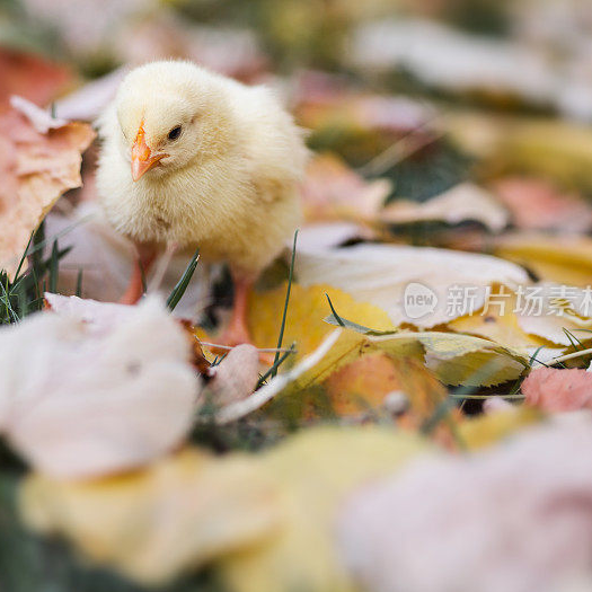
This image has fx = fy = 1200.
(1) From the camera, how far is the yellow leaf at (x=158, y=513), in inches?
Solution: 10.9in
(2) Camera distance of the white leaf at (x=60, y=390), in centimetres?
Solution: 29.5cm
